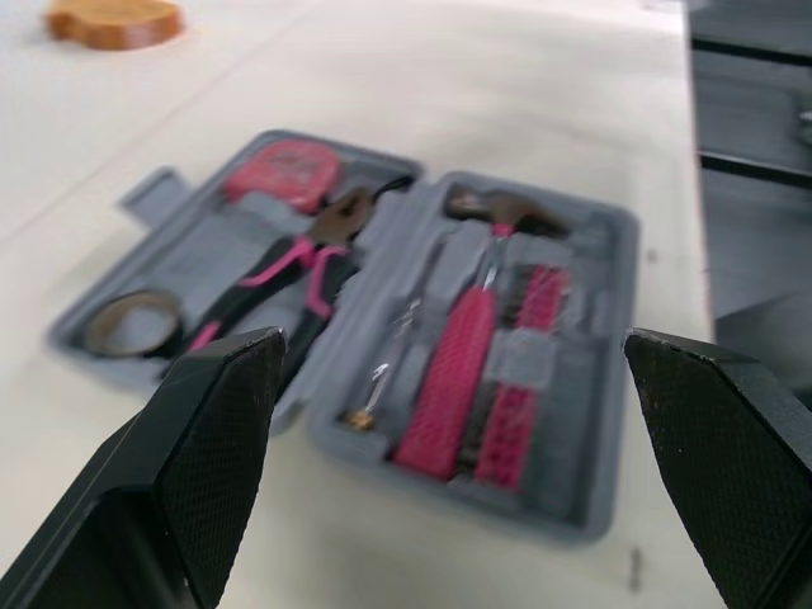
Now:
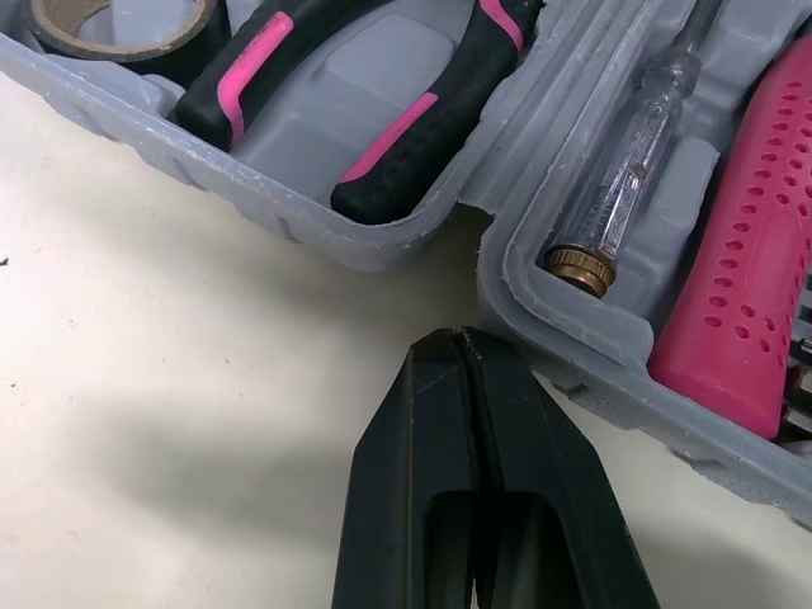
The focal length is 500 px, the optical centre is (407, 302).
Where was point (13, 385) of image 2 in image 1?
out of view
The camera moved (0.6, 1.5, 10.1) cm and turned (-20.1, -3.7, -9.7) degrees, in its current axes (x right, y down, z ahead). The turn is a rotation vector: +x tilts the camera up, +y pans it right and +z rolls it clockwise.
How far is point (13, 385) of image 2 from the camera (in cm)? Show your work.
Same point in image 1: out of view, so can't triangulate
Estimated depth ≈ 9.3 cm
